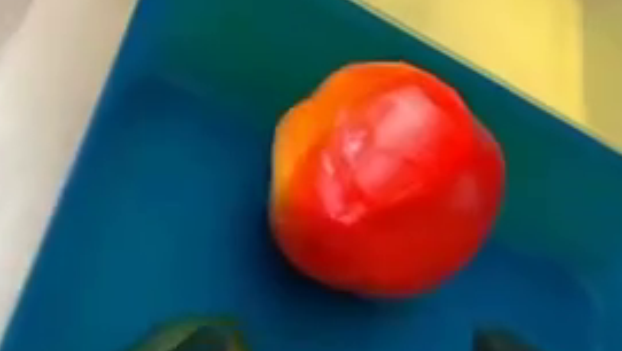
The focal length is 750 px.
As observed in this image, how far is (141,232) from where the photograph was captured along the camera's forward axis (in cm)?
24.5

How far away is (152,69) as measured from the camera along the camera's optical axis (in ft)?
0.878

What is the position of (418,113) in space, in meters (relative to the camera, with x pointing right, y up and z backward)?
(0.032, 0.018, -0.230)

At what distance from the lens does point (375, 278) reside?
0.238 m

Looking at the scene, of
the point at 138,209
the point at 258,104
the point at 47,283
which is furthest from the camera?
the point at 258,104

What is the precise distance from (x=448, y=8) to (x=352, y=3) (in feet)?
0.512

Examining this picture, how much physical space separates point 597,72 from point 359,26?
0.214 metres

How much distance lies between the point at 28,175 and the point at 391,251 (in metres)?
0.119

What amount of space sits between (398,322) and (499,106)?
0.088 metres

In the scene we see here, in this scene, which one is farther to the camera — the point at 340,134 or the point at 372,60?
the point at 372,60

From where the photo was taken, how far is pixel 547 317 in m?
0.328

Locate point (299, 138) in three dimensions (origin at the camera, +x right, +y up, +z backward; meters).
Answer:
(-0.004, 0.011, -0.238)

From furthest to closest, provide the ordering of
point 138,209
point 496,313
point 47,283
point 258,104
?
point 496,313
point 258,104
point 138,209
point 47,283

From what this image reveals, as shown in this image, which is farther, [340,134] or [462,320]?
[462,320]

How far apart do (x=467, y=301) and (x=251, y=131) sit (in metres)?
0.113

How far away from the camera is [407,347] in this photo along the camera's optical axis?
0.931 ft

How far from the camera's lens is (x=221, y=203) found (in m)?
0.266

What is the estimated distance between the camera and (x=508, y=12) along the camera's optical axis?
1.348 ft

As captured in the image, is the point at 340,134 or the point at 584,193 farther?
the point at 584,193

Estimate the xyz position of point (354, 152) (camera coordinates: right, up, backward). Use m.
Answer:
(0.013, 0.007, -0.229)

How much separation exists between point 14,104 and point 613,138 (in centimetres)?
28.3

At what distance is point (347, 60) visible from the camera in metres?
0.261

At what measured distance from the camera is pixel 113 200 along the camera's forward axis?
0.805ft
